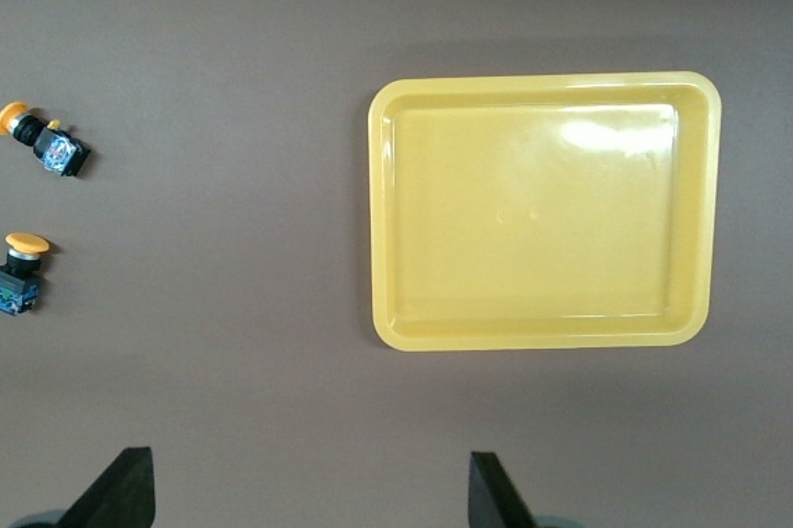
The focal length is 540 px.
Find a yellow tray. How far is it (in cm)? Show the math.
Location: (543, 210)
Opposite edges: (369, 216), (715, 207)
Apparent span = sqrt((715 - 369)^2 + (216 - 207)^2) = 346 px
Real span: about 33.9 cm
Depth = focal length * real span / apparent span = 540 * 33.9 / 346 = 52.9 cm
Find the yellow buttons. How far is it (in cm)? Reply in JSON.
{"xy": [17, 273], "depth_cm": 54.4}
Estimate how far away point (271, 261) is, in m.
0.561
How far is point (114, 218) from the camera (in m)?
0.558
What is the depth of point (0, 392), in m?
0.587
